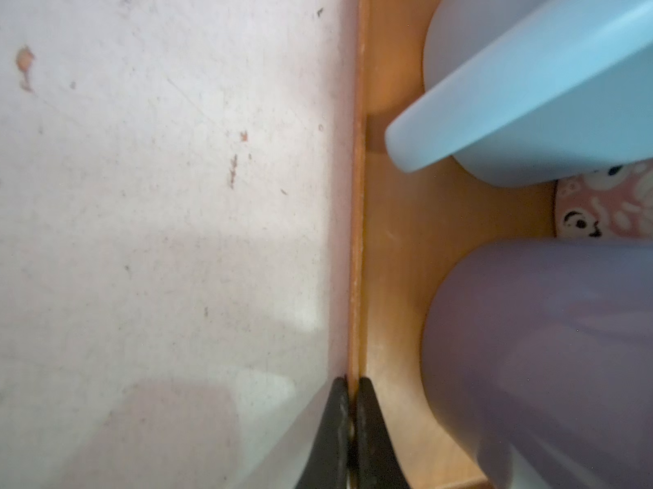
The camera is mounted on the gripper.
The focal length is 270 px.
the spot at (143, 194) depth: 0.09 m
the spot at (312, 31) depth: 0.09 m
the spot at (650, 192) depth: 0.08 m
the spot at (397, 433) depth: 0.10 m
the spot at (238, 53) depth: 0.09 m
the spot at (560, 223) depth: 0.11 m
